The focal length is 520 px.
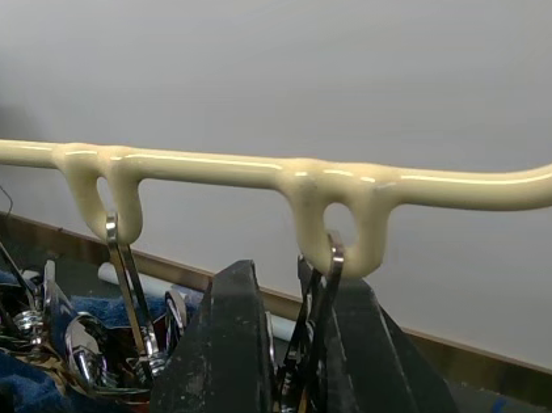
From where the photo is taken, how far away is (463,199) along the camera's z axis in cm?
7.1

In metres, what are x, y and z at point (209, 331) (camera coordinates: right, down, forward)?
(-0.009, 0.018, 0.071)

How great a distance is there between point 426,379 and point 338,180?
0.03m

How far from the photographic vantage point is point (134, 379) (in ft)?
0.36

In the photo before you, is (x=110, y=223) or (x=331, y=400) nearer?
(x=331, y=400)

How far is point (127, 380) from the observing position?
11.0cm

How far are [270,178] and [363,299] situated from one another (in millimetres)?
23

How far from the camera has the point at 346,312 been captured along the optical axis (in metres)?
0.08

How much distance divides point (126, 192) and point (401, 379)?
55 mm

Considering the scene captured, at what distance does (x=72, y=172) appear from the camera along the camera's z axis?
0.09m

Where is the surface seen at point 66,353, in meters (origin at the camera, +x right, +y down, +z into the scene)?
(-0.050, 0.035, 0.119)

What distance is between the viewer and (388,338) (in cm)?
7.2

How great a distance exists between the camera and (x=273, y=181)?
0.08 m

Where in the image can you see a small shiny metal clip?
[310,338]

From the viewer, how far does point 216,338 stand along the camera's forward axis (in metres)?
0.07

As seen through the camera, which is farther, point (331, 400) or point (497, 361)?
point (497, 361)
